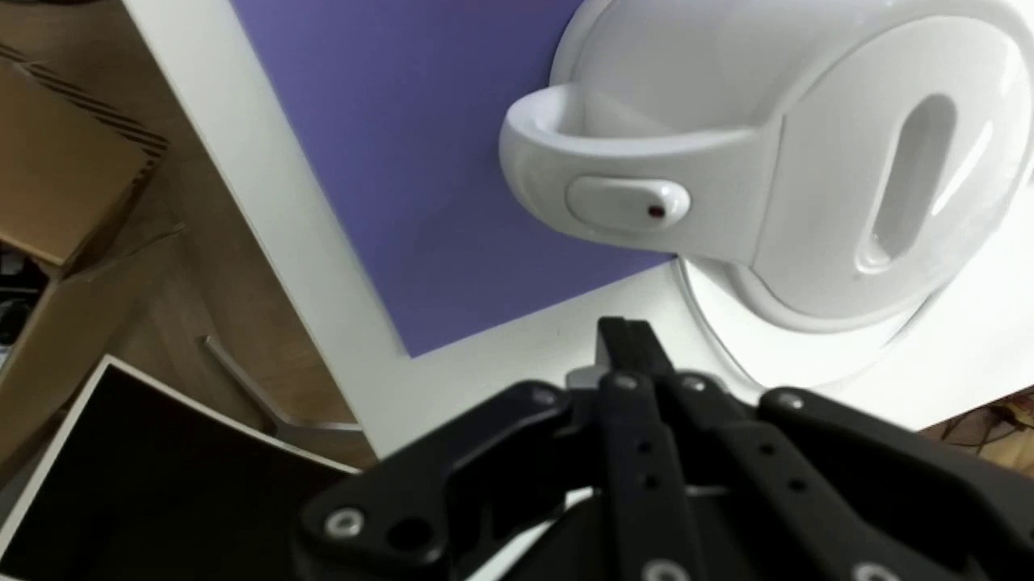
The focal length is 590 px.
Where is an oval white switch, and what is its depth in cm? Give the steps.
Location: (619, 203)
Edges: (566, 203), (689, 209)
Size in the image = √((689 - 566)² + (209 - 203)²) = 123 px
Real size ≈ 3.9 cm
Depth = focal length · real size / size in the image = 590 · 3.9 / 123 = 18.7 cm
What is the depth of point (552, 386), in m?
0.125
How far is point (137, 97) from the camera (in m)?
0.901
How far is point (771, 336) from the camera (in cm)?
47.4
